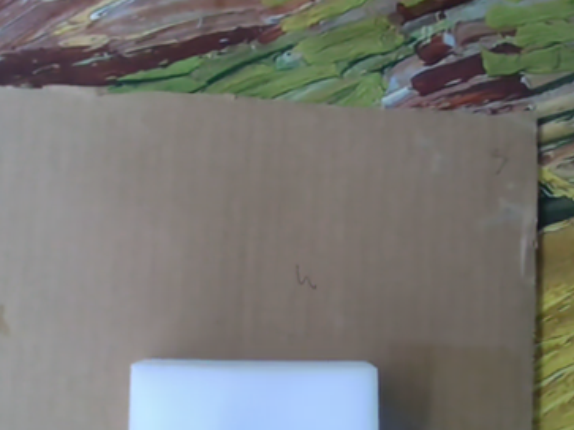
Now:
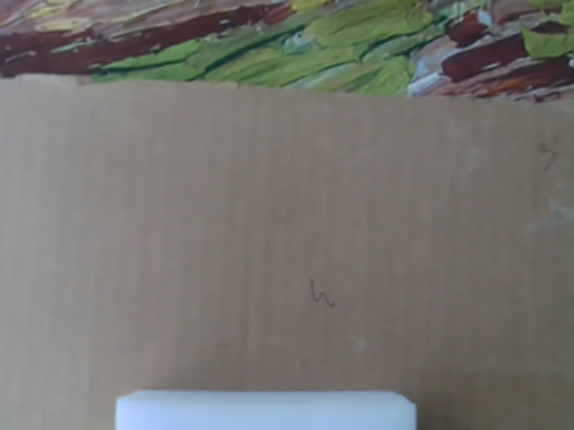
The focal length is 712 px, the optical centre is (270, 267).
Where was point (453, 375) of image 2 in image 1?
[415, 347]
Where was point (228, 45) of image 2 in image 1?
[227, 61]
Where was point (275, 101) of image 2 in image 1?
[267, 111]
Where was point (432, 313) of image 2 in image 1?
[399, 294]
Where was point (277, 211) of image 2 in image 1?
[268, 206]
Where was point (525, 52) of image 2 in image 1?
[483, 70]
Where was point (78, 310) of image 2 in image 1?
[97, 290]
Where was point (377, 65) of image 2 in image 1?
[355, 80]
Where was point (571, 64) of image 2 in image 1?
[523, 80]
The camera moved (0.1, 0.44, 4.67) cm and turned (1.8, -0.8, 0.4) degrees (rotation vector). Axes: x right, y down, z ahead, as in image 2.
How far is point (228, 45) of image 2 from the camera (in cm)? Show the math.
In image 1: (227, 61)
Lens distortion: small
Corrected for the turn = (227, 61) rotated by (-1.8, 0.8, -0.4) degrees = (236, 85)
Disparity in y = 85 - 45 = 40 px
Pixels from centre = 85 - 267 = -182 px
Depth = (focal length * move down - pixels from centre * move ahead) / disparity = (712 * 0.44 - (-182) * 4.67) / 40 = (313.28 - (-849.94)) / 40 = 1163.22 / 40 = 29.1 cm
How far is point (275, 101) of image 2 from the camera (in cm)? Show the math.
In image 1: (267, 111)
Lens distortion: small
Corrected for the turn = (267, 111) rotated by (-1.8, 0.8, -0.4) degrees = (276, 134)
Disparity in y = 134 - 101 = 33 px
Pixels from centre = 134 - 267 = -133 px
Depth = (focal length * move down - pixels from centre * move ahead) / disparity = (712 * 0.44 - (-133) * 4.67) / 33 = (313.28 - (-621.11)) / 33 = 934.39 / 33 = 28.3 cm
